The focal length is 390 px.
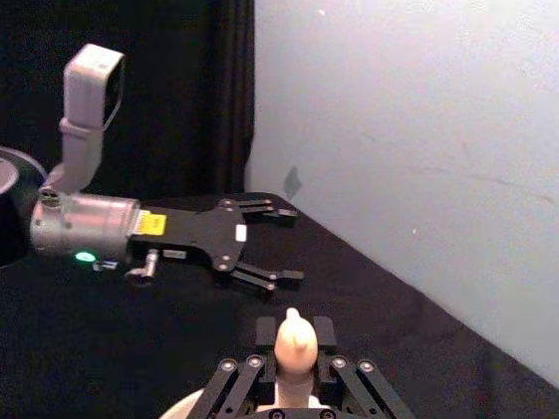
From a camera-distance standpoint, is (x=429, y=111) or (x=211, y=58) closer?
(x=429, y=111)

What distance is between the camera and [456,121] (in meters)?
0.463

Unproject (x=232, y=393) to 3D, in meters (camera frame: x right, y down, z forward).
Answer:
(-0.014, 0.055, 0.117)

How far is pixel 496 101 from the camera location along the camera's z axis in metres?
0.418

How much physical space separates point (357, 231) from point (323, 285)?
0.153 meters

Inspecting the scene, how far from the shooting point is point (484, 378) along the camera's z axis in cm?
38.6

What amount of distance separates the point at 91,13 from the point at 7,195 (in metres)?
0.625

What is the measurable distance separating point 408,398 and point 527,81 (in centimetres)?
32.8

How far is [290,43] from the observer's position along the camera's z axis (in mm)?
768

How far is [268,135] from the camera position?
0.894m

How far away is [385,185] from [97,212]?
405 mm

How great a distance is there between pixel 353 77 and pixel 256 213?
347mm

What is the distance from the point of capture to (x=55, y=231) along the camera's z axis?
307 mm

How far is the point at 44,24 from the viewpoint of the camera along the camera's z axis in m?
0.735

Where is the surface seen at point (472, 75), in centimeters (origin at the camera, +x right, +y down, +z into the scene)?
(21.8, -15.2, 43.9)

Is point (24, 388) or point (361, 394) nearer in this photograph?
point (361, 394)

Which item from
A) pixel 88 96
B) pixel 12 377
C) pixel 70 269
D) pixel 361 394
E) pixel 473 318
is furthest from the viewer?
pixel 70 269

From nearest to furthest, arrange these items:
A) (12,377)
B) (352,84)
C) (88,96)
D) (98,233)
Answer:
(88,96)
(98,233)
(12,377)
(352,84)

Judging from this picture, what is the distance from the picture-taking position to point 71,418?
30.7 cm

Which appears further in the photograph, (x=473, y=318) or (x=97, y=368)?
(x=473, y=318)

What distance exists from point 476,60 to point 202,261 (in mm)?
367

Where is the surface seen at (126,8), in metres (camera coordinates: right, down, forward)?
(-0.314, -0.413, 0.790)

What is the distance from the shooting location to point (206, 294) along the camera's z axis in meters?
0.492
